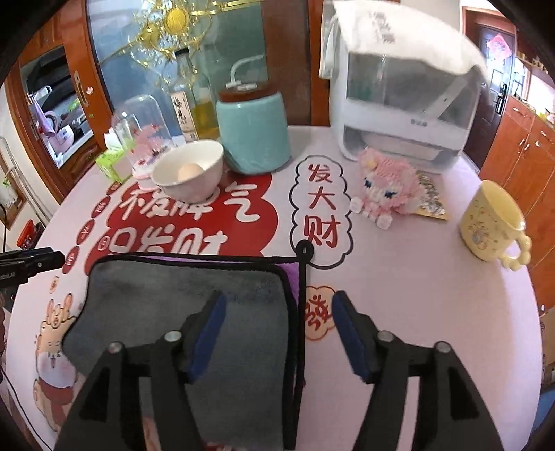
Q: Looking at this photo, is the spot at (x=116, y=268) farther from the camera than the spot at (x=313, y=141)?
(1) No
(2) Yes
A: (1)
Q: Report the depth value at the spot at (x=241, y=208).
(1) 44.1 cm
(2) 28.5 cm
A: (2)
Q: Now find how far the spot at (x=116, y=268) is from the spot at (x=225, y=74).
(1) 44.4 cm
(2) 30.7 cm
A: (1)
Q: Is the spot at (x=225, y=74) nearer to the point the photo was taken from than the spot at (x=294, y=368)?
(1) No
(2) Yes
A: (1)
